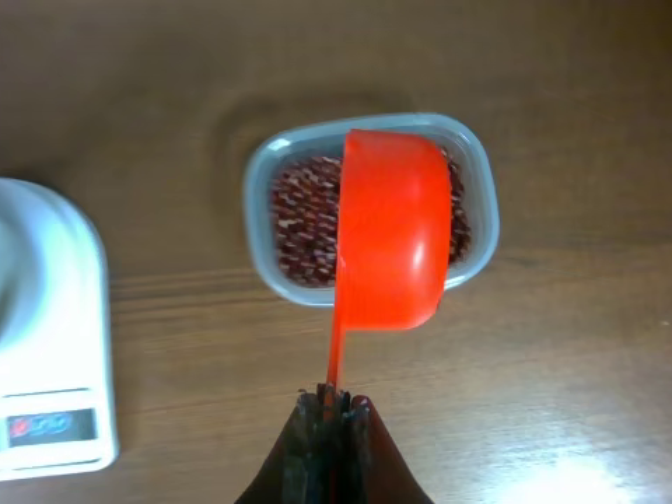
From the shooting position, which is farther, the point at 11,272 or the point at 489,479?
the point at 489,479

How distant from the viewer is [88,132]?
37.7 centimetres

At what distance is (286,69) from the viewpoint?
383mm

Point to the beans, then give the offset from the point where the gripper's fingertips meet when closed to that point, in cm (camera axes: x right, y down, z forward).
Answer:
(293,198), offset (-3.1, -7.2, 22.5)

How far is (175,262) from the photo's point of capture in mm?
365

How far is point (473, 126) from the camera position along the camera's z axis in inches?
14.86

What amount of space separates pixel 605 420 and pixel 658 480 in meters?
0.060

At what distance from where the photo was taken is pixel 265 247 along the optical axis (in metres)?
0.296

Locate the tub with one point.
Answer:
(485, 210)

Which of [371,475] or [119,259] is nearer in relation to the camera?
[371,475]

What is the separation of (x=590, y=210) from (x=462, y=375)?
0.563ft

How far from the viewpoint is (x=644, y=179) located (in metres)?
0.372

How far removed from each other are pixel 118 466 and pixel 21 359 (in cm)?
10.8

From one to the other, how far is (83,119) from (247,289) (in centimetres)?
19.8

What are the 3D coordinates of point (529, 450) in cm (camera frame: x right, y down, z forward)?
(15.1, 15.4, 34.9)

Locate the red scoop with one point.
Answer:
(391, 231)

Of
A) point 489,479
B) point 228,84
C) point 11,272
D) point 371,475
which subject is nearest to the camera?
point 371,475

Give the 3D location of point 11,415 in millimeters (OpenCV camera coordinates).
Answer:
(-237, 119, 332)

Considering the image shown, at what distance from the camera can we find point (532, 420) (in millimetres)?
351

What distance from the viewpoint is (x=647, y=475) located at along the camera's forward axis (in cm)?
34.7
